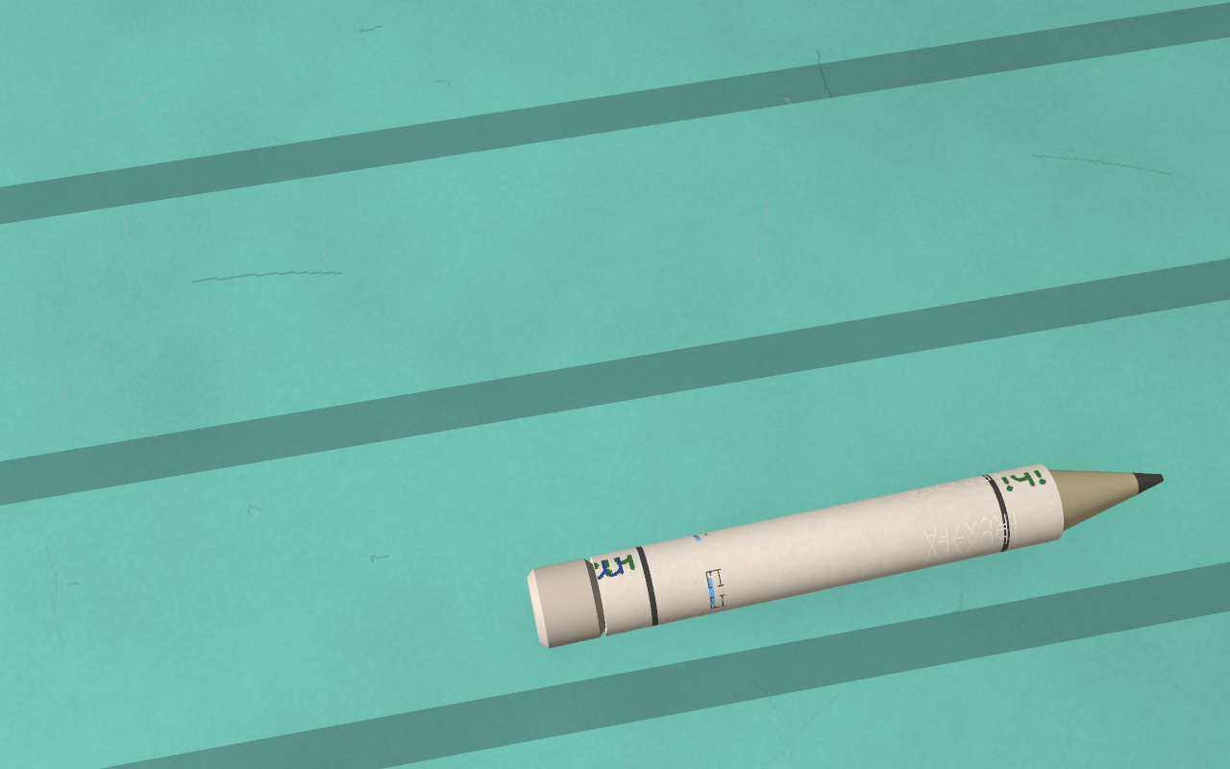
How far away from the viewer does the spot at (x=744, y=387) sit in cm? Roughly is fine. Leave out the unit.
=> 23
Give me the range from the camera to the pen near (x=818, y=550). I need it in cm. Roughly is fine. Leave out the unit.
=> 21
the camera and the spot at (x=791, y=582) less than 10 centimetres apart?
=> no
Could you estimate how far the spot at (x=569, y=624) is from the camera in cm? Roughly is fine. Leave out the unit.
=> 20
